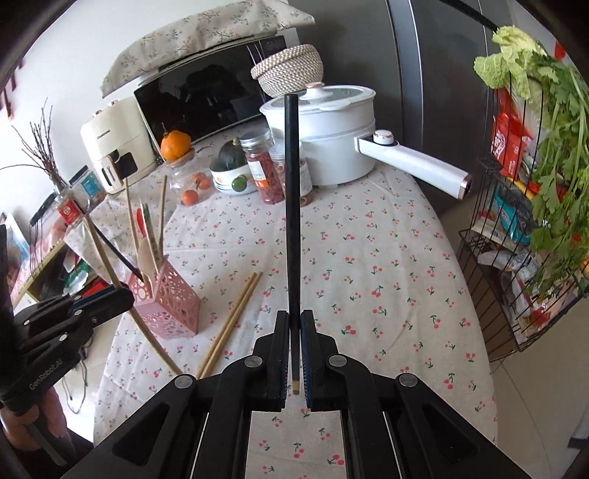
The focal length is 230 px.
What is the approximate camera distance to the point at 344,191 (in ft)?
1.41

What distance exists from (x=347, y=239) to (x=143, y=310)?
309 millimetres

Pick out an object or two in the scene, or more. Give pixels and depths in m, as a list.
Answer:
- long black chopstick (293,206): 0.093 m

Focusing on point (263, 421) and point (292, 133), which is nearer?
point (292, 133)

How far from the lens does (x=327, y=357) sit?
0.08 m

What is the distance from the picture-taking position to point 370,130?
36.5 cm

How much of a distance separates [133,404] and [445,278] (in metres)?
0.49

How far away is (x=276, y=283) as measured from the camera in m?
0.33

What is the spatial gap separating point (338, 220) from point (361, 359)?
0.23 metres

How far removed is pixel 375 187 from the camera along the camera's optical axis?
41.8cm

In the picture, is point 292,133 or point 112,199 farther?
point 112,199

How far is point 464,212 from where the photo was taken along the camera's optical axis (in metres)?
0.70

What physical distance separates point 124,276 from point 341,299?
28.08 inches

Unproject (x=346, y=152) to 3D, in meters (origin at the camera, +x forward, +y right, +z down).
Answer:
(0.372, 0.092, -0.194)

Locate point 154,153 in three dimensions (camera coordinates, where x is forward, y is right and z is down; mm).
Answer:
(590, -475, -353)

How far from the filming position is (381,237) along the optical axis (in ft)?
1.10

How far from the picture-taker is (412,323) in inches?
9.43

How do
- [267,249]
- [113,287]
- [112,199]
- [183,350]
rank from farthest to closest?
[112,199] → [267,249] → [183,350] → [113,287]
